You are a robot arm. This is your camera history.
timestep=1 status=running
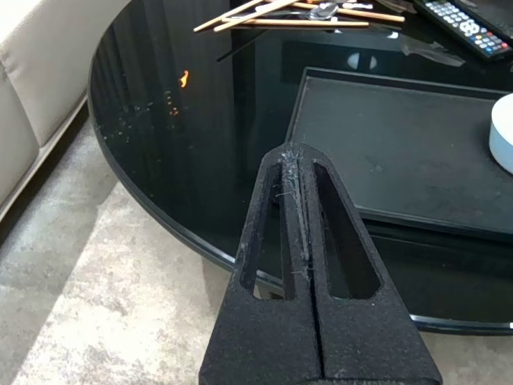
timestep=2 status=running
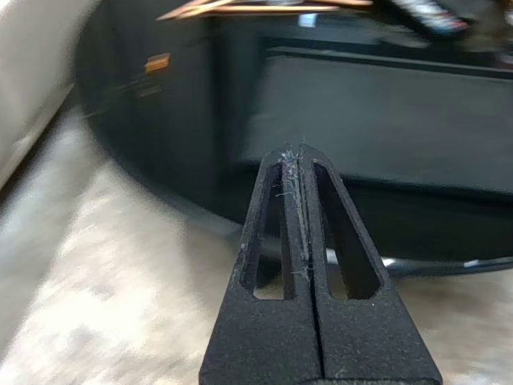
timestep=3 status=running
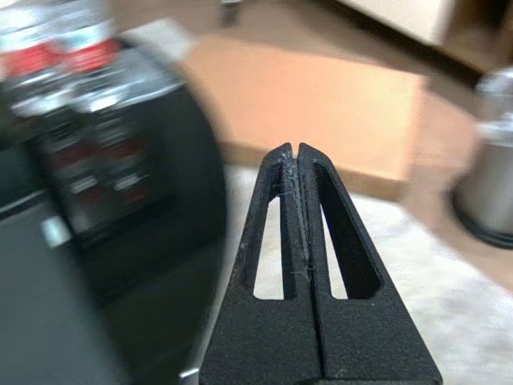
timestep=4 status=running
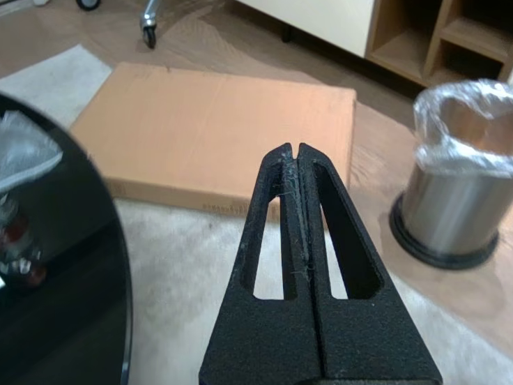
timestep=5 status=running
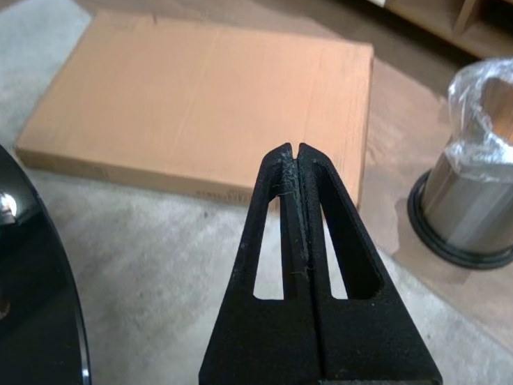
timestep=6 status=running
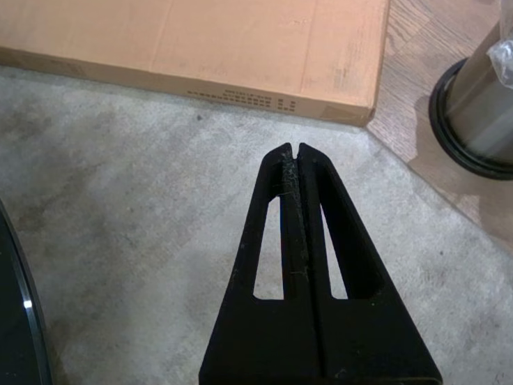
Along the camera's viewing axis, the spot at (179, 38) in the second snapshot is 0.739 meters out.
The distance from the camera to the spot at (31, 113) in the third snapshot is 0.587 meters.
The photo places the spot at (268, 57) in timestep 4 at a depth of 1.559 meters.
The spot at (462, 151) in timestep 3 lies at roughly 1.201 meters from the camera.
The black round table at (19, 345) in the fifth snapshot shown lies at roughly 0.342 meters from the camera.
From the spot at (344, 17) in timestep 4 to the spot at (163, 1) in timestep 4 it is 0.900 meters.
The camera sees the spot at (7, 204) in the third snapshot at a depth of 0.479 meters.
